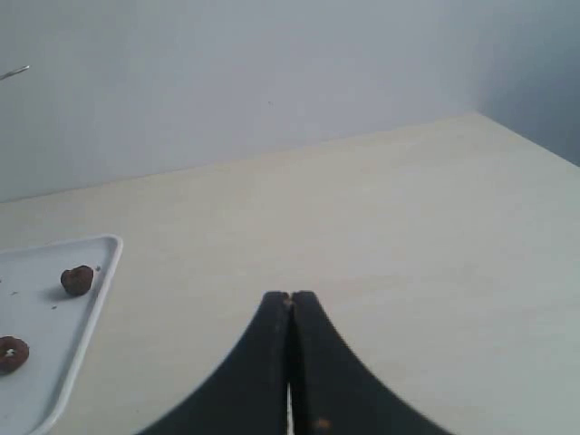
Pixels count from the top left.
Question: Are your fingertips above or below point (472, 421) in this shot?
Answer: above

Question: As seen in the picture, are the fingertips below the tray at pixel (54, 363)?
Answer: no

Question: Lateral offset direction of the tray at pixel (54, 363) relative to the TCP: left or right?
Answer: left

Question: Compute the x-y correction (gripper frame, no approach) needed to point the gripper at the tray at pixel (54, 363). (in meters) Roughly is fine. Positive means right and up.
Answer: (-0.19, -0.18)

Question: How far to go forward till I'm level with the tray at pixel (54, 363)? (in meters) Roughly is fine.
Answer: 0.20

